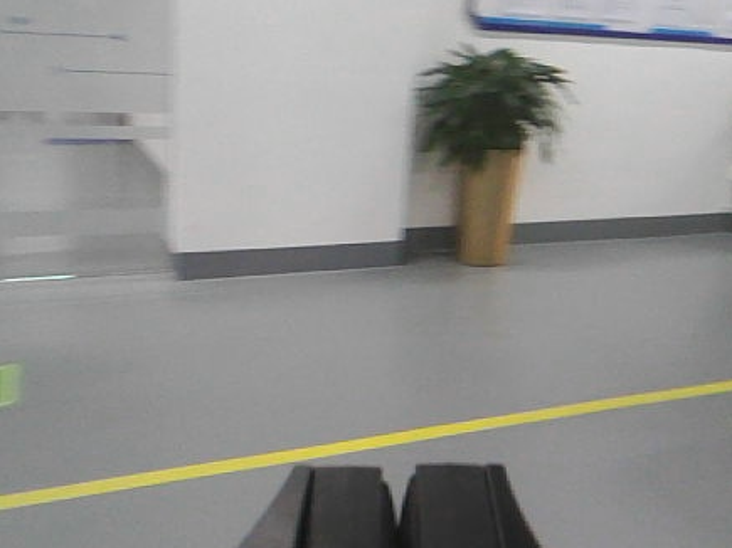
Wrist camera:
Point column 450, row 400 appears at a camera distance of 2.3 m.
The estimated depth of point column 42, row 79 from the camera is 2.9 m.
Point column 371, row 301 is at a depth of 3.1 m.
